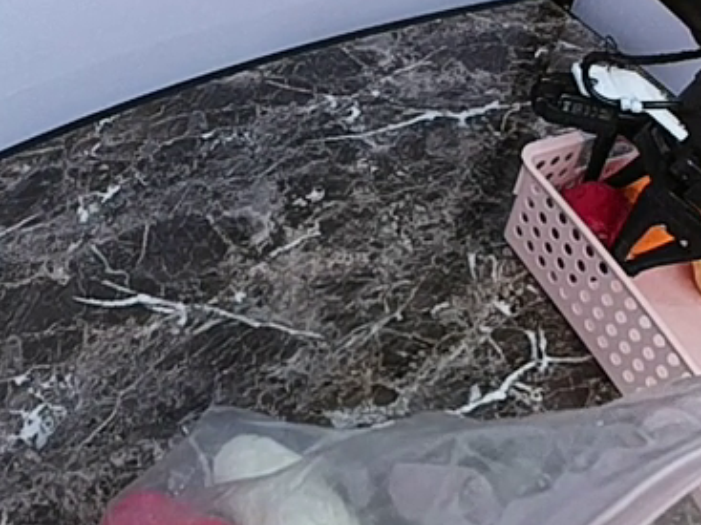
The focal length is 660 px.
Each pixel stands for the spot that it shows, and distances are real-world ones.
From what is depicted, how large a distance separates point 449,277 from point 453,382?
0.277 feet

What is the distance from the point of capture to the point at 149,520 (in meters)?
0.291

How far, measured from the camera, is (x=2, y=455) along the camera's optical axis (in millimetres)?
347

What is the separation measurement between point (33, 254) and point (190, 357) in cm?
14.9

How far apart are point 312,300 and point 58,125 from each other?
0.989 feet

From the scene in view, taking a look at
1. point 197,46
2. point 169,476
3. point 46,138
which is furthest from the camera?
point 197,46

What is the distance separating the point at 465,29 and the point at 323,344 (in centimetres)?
43.1

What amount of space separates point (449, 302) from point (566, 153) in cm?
13.8

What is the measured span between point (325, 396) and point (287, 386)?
0.080 ft

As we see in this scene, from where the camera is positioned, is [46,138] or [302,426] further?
[46,138]

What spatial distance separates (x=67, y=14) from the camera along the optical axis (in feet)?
1.570

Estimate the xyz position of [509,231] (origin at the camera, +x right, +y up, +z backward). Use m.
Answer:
(0.119, 0.024, -0.484)

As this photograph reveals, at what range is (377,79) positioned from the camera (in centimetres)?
60.3

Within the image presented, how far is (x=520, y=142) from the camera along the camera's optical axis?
57.2 centimetres

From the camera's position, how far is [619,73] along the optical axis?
14.95 inches

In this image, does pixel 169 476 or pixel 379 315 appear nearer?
pixel 169 476

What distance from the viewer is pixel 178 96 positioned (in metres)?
0.559

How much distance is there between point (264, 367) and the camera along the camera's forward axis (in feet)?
1.331

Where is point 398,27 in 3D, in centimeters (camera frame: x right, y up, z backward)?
(4.9, 25.1, -66.9)

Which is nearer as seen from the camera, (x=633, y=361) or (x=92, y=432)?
(x=92, y=432)

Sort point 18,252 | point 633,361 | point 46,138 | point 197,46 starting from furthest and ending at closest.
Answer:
1. point 197,46
2. point 46,138
3. point 18,252
4. point 633,361

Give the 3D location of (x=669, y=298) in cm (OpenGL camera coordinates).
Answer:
(25.0, -2.5, -47.2)

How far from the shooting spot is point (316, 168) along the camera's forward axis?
20.42 inches
